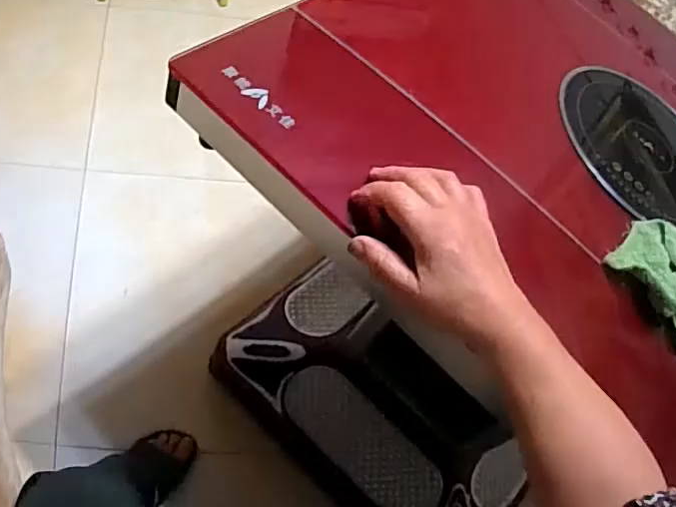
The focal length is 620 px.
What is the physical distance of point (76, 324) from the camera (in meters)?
1.041

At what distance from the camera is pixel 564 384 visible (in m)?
0.407

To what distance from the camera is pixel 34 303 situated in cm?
103.8

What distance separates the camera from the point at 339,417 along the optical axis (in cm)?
102.6

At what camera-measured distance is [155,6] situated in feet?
5.130

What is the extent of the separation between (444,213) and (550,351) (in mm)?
127

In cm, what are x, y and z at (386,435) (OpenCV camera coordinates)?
(9.3, 31.0, 102.2)

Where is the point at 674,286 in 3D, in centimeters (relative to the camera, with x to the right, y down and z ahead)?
(31.9, 4.7, 52.0)

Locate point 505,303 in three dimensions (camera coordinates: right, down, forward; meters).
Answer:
(0.117, 0.038, 0.420)

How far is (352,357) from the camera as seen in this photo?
1042 millimetres

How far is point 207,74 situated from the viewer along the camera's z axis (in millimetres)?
516

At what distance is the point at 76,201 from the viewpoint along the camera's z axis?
1.177 meters

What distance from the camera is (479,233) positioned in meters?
0.440
